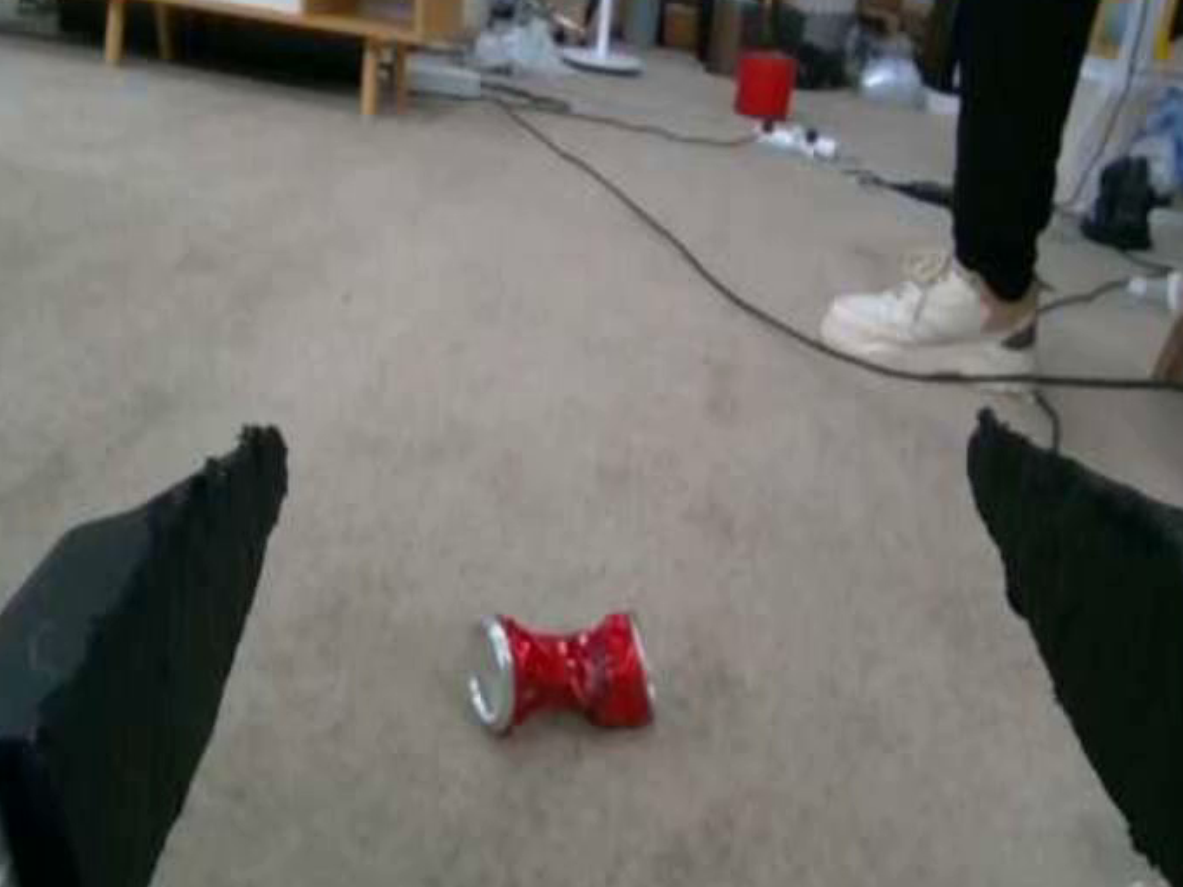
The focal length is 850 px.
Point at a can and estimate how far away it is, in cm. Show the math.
Location: (590, 672)
Edge pixels: (470, 676), (649, 670)
Size in pixels = sqrt((649 - 470)^2 + (676 - 670)^2) = 179 px
True size: about 11.3 cm
Depth = focal length * true size / size in pixels = 850 * 11.3 / 179 = 53.7 cm
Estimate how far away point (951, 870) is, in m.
0.487
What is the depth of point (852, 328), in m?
1.123
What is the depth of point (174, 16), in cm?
231.8
